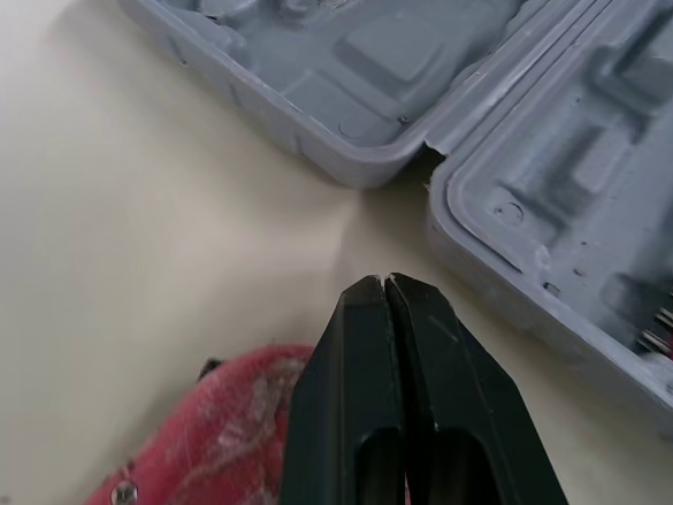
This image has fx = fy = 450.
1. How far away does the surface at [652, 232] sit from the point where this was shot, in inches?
Somewhere near 4.9 in.
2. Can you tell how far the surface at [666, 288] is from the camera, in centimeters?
The camera is 11.9 cm from the surface at [666, 288].
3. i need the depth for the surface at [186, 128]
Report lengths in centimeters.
About 14.7 cm.
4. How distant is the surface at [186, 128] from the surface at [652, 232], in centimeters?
That's roughly 14.4 cm.
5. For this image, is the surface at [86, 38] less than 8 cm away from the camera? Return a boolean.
False
